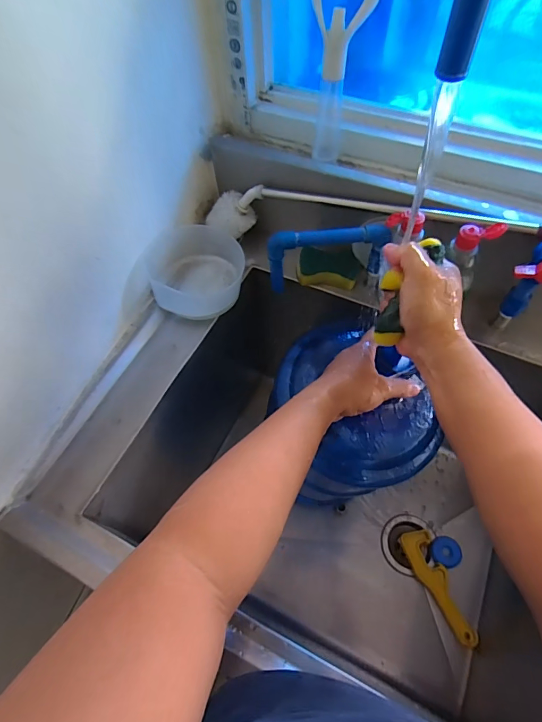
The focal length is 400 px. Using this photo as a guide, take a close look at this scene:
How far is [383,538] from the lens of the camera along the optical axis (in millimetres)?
816

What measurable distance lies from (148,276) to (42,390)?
0.230 meters

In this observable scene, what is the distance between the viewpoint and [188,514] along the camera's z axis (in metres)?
0.264

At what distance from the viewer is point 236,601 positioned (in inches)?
10.40

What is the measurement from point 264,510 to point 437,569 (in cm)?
66.4

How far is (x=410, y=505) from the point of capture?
0.850 m

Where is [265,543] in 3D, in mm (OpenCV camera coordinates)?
(-4, 130, 284)

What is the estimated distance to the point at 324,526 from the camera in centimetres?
86.6

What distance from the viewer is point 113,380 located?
0.586 m

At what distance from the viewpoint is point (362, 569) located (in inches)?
32.59

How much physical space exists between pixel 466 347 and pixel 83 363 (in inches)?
18.99

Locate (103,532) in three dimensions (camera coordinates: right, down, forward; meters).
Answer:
(-0.199, 0.203, 0.471)

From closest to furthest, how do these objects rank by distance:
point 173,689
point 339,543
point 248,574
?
point 173,689 < point 248,574 < point 339,543

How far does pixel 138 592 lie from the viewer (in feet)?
0.725

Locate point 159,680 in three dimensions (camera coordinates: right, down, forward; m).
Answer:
(-0.052, 0.148, 0.184)

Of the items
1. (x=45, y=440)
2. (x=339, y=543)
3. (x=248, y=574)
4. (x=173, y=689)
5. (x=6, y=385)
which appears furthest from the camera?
(x=339, y=543)

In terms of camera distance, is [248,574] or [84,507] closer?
[248,574]

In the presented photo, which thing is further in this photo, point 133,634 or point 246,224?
point 246,224

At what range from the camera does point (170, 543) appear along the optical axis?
248 mm

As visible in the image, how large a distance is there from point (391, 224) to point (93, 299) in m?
0.424

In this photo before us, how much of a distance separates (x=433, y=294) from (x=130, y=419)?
1.390ft

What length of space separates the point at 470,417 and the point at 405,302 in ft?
0.375

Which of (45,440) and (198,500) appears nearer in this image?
(198,500)
